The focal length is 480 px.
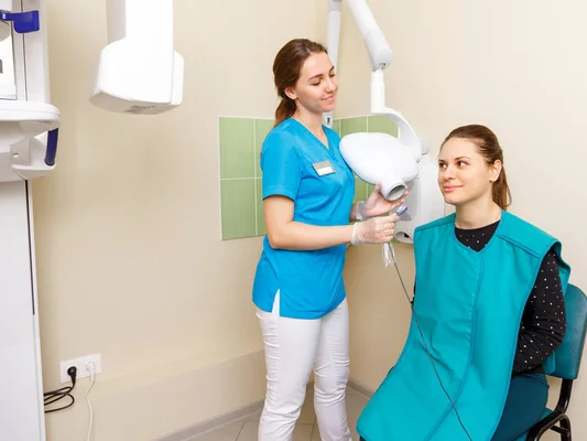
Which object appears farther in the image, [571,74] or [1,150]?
[571,74]

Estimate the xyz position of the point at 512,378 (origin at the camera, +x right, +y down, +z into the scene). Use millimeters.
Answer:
(551, 397, 1200)

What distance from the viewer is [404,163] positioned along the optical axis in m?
1.32

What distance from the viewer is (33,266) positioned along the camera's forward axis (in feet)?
4.16

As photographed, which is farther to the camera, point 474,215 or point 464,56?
point 464,56

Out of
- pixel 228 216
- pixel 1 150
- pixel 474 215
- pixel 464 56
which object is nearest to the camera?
pixel 1 150

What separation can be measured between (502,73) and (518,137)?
0.72 ft

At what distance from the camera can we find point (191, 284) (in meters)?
2.02

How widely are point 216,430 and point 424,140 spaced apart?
57.1 inches

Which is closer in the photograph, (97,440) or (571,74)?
(571,74)

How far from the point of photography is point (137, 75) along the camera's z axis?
0.97 metres

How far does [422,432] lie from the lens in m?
1.14

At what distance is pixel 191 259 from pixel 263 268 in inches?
27.1

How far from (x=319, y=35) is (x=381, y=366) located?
1.57m

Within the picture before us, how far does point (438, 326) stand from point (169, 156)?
1207 mm

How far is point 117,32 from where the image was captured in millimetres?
1011

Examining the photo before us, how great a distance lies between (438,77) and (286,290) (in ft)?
3.32

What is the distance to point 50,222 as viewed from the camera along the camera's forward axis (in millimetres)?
1665

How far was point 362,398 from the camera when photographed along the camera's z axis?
7.33 ft

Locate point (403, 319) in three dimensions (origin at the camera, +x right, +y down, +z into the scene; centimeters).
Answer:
(46, 42, 202)

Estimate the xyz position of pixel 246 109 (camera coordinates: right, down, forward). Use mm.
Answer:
(-207, -483, 2091)

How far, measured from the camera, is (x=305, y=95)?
54.3 inches

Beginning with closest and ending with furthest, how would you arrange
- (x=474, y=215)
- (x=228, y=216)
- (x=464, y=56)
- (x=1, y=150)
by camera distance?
(x=1, y=150) → (x=474, y=215) → (x=464, y=56) → (x=228, y=216)
